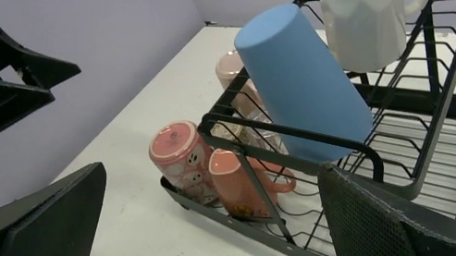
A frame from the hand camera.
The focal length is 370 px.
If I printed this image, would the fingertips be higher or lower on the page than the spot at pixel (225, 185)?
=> In the image, the fingertips appear higher than the spot at pixel (225, 185).
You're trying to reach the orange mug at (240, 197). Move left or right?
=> Should be right.
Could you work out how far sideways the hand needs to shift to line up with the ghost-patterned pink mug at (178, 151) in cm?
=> My estimate is 4.8 centimeters to the left.
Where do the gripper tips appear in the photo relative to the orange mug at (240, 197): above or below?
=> The gripper tips appear above the orange mug at (240, 197) in the photo.
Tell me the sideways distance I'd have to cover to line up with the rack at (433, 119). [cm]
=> 16.5 centimeters to the right, approximately.
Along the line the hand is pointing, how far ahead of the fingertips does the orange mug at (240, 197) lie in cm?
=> Looks like 13.7 centimeters.
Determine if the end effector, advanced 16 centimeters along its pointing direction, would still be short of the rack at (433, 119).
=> No.
